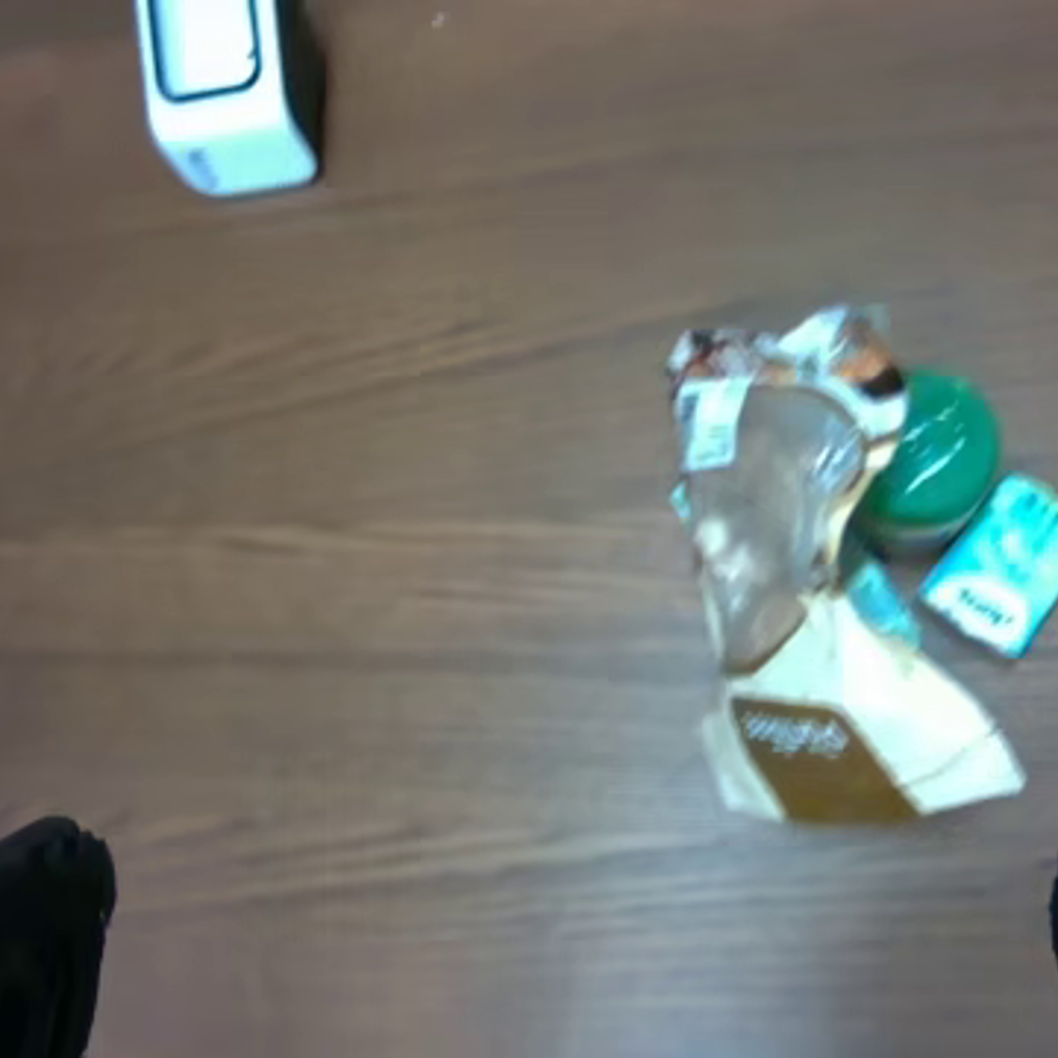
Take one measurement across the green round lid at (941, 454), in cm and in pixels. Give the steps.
True size: about 6.6 cm
Edge pixels: (914, 528), (968, 382)
Size in pixels = sqrt((968 - 914)^2 + (528 - 382)^2) = 156 px
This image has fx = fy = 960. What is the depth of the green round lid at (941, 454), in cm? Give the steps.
Depth = focal length * true size / size in pixels = 960 * 6.6 / 156 = 40.6 cm
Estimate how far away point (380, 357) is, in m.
0.564
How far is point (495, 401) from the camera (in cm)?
53.9
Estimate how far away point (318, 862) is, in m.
0.500
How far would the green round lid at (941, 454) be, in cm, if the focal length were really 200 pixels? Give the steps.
Depth = focal length * true size / size in pixels = 200 * 6.6 / 156 = 8.5 cm
